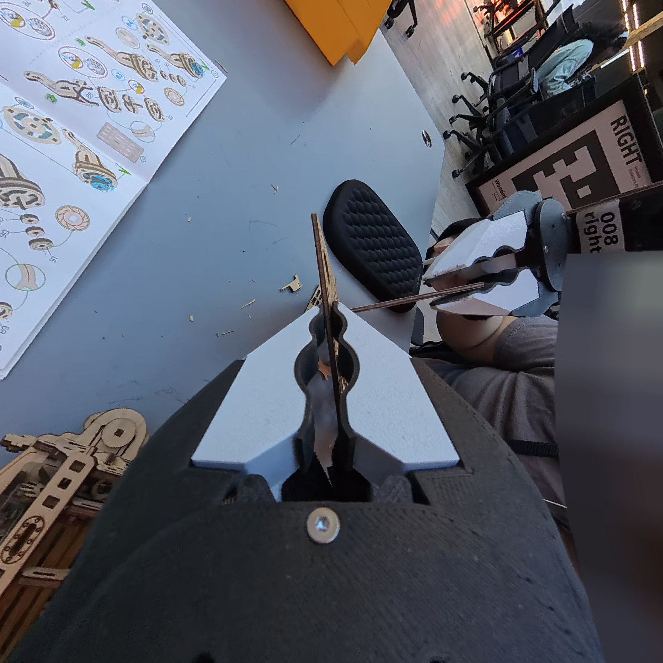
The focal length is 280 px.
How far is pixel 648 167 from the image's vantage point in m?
0.53

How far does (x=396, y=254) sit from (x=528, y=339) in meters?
0.22

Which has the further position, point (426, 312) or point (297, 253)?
point (426, 312)

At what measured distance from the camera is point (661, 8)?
4.07 m

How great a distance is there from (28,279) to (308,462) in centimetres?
21.8

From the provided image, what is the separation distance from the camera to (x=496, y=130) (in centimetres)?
240.6

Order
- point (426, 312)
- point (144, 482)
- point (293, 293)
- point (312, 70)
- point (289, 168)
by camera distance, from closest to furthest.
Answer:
1. point (144, 482)
2. point (293, 293)
3. point (289, 168)
4. point (312, 70)
5. point (426, 312)

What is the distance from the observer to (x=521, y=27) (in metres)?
4.15

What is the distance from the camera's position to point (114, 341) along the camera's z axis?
0.590ft

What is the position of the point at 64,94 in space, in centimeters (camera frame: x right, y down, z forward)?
(-17.2, -15.2, 17.8)

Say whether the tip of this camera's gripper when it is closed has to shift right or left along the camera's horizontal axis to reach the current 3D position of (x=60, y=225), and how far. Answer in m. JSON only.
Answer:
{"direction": "left", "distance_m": 0.158}

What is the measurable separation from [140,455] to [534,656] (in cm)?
7.9

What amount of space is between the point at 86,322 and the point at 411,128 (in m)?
0.59

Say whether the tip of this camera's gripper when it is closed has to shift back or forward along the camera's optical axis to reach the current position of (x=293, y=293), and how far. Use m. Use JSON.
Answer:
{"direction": "forward", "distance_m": 0.129}

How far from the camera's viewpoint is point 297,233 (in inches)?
11.69

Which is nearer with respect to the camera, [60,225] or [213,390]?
[213,390]

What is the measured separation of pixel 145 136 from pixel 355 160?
26.8 cm

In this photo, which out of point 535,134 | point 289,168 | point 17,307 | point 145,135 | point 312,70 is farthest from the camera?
point 535,134

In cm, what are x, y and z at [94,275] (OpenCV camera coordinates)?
(-15.2, -3.6, 17.9)

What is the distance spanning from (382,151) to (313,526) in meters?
0.51

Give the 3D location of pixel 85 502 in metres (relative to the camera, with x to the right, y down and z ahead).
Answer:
(-0.095, 0.066, 0.107)

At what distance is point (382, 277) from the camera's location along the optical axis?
0.35 metres

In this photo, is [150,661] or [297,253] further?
[297,253]

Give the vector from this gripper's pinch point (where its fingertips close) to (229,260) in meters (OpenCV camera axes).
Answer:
(-0.088, -0.047, 0.088)

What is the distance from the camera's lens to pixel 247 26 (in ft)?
0.97

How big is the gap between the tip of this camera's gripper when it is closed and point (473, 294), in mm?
92

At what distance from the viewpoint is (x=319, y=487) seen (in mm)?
246
